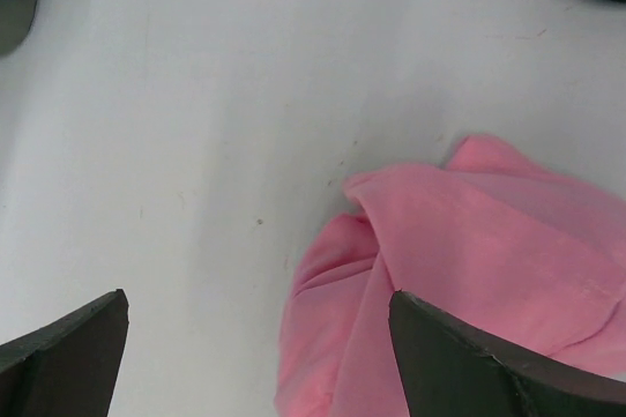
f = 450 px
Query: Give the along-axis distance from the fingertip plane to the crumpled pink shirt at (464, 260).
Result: 4.9 cm more.
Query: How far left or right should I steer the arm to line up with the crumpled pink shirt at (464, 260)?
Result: Looks like 9.7 cm to the right.
